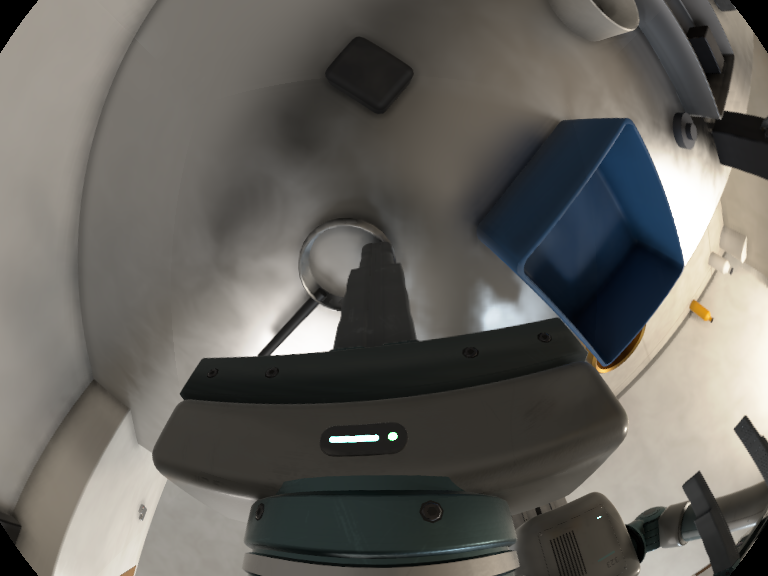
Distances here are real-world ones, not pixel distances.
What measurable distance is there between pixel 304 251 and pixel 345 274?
0.132 feet

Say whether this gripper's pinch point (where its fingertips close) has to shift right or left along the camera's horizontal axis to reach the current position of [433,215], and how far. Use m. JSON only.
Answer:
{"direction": "right", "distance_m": 0.044}

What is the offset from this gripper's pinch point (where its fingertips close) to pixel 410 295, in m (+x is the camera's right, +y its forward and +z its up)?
(0.028, 0.036, -0.030)

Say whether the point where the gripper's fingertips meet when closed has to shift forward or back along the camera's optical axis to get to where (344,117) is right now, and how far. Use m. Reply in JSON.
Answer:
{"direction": "back", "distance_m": 0.035}

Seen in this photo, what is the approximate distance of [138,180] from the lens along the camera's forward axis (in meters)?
0.175

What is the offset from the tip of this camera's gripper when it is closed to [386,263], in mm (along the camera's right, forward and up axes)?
(6, -46, -9)

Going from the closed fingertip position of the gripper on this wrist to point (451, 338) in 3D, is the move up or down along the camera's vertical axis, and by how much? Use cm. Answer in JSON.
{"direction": "down", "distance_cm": 3.9}

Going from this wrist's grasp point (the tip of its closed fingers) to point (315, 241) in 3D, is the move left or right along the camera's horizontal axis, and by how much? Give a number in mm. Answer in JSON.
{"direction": "left", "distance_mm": 51}

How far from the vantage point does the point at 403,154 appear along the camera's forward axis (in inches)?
7.34

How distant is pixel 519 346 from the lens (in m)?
0.070

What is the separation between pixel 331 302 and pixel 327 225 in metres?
0.070

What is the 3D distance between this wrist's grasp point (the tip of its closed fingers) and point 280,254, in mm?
86

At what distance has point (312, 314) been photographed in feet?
0.816

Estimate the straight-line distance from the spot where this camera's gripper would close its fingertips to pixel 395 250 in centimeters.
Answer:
2.2

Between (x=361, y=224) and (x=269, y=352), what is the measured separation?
0.149 m

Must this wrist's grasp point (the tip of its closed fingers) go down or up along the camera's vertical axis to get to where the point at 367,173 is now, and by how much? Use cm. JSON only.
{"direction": "up", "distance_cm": 6.3}

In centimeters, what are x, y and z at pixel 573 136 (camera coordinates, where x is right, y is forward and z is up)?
(13.8, 14.2, 11.0)

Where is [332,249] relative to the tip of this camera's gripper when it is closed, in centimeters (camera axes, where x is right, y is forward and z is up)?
(-3.8, 1.0, 0.8)

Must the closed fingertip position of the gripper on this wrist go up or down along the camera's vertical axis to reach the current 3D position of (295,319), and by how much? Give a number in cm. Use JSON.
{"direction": "down", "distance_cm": 5.1}

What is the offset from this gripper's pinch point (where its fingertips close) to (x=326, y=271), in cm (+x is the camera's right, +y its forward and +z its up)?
(-4.5, 1.9, -1.0)
